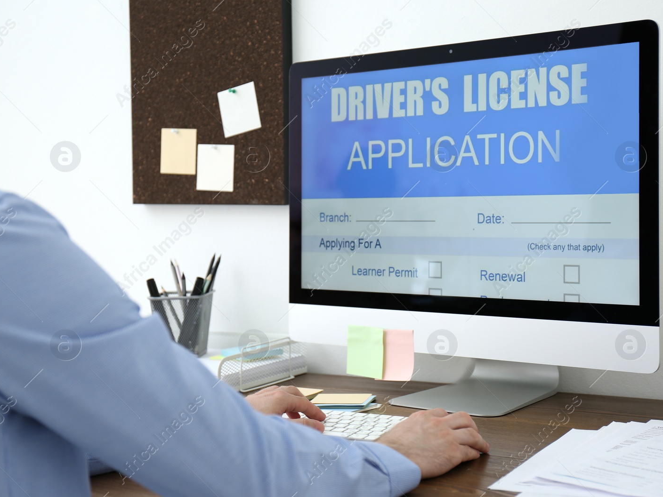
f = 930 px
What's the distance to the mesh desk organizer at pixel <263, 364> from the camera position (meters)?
1.38 m.
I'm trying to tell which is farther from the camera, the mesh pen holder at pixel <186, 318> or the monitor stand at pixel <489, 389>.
The mesh pen holder.
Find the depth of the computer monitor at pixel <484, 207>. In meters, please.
1.21 m.
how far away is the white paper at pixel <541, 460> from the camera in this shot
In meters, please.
1.00 m.
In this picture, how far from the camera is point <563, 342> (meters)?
1.16 m.
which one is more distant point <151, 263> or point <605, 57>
Point <151, 263>.
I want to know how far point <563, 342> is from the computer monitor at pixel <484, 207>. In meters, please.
0.20 m.
